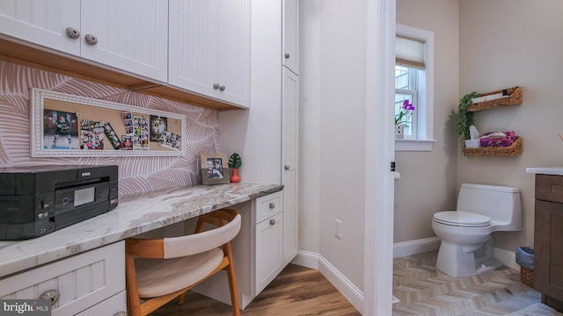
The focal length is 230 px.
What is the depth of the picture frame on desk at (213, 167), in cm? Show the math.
Endpoints: (214, 153), (214, 184)
Physical size ≈ 23.3 cm
Apparent size = 184 − 153 = 31 px
Depth = focal length × physical size / apparent size = 230 × 23.3 / 31 = 172.9 cm
